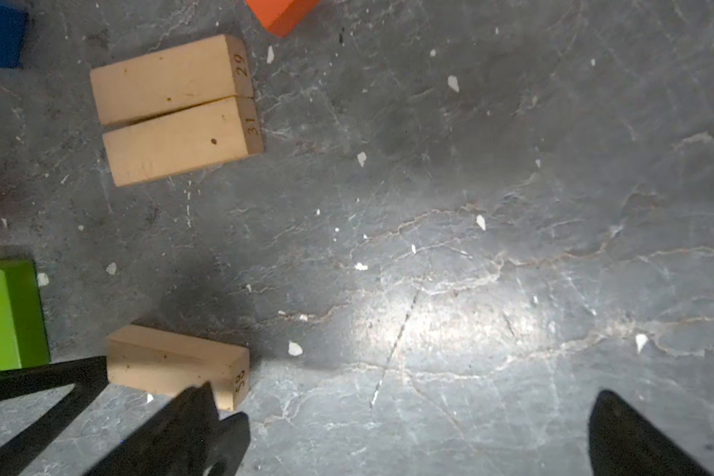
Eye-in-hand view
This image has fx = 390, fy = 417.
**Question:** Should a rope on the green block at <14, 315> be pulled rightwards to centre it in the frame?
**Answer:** Yes

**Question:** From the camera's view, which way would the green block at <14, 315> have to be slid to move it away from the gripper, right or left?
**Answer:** Left

